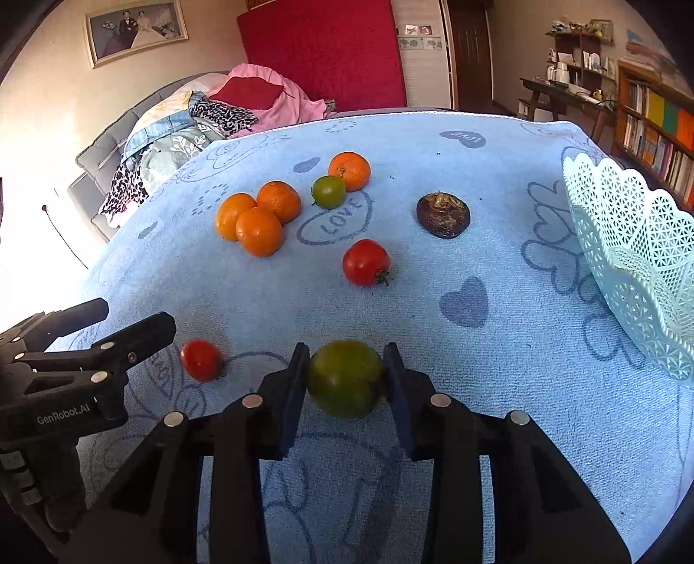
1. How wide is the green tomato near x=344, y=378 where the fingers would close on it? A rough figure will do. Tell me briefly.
It's about 29 mm across.
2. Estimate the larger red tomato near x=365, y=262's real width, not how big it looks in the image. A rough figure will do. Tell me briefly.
The larger red tomato near x=365, y=262: about 30 mm.
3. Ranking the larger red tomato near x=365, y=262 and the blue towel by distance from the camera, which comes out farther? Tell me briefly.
The larger red tomato, I'd say.
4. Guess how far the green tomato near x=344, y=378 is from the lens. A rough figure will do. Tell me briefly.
I'd estimate 98 mm.
